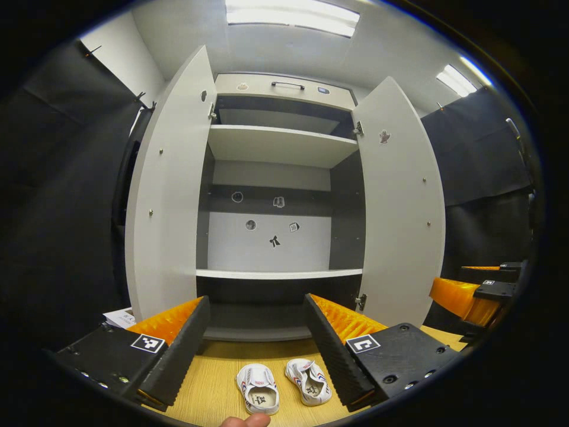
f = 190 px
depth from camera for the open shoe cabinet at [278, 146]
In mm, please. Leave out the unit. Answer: 578
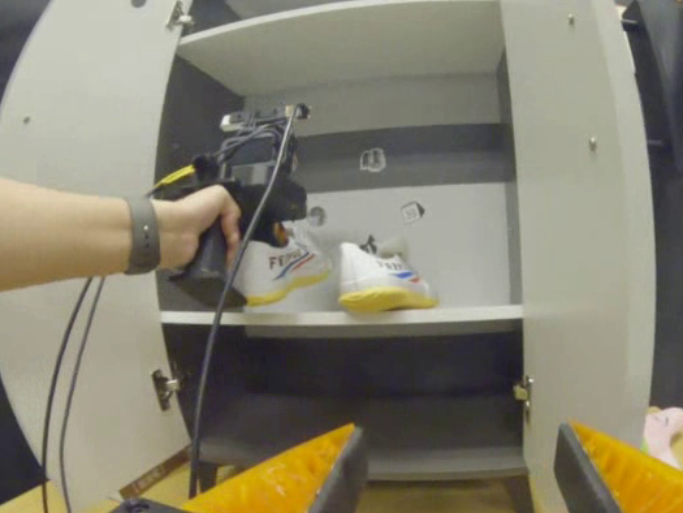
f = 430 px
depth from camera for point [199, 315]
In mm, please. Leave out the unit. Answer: 509
